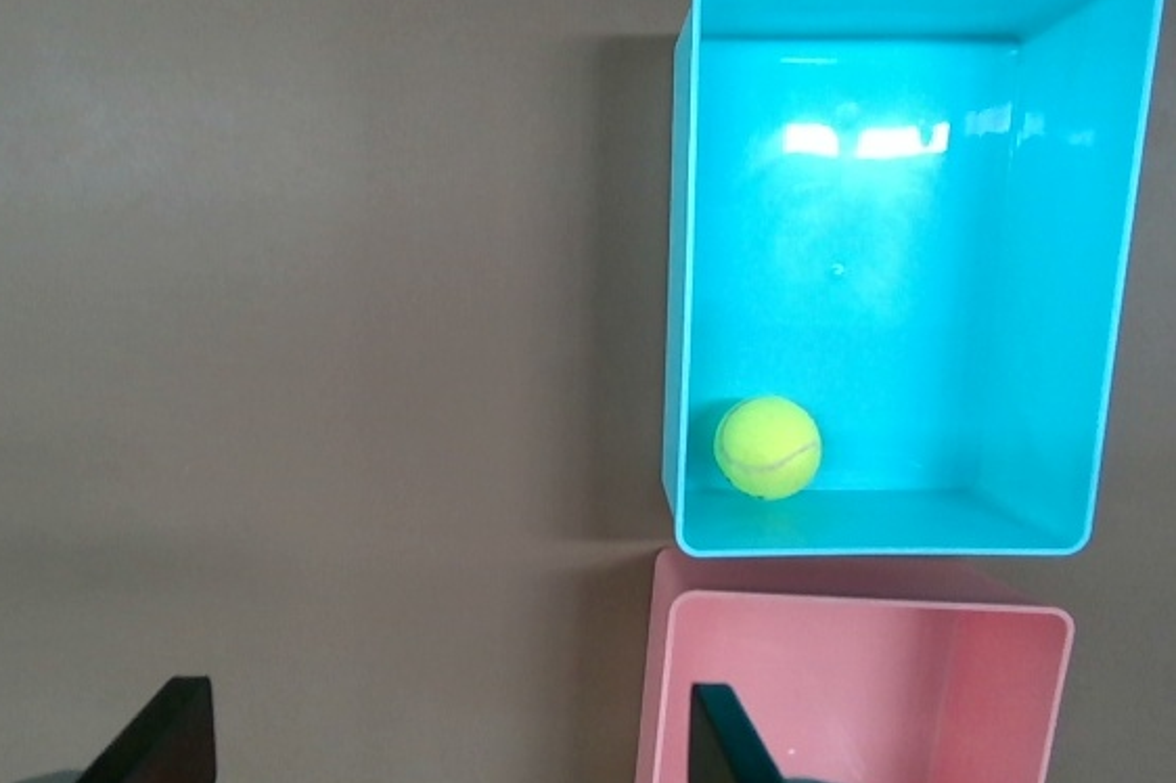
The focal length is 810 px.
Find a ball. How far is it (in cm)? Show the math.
Position in the image: (769, 449)
Edges: (712, 449), (821, 449)
Apparent size = 821 - 712 = 109 px
Real size ≈ 6.4 cm
Depth = focal length × real size / apparent size = 810 × 6.4 / 109 = 47.6 cm
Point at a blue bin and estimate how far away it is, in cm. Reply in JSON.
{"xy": [923, 212], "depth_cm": 52.8}
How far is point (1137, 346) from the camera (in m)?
0.543
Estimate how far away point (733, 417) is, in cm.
50.0
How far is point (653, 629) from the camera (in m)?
0.559
